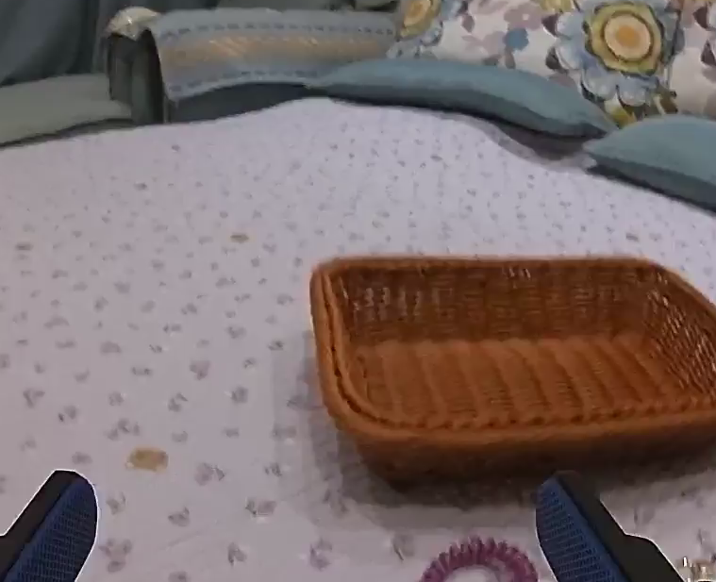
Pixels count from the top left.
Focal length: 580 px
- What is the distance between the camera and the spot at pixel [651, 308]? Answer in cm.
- About 42.9 cm
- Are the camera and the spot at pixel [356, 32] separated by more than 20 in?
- Yes
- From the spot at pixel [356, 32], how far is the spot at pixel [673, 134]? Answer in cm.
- About 84.2 cm
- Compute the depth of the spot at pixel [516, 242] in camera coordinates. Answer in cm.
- About 67.9 cm
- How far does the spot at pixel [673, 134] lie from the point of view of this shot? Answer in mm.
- About 886 mm
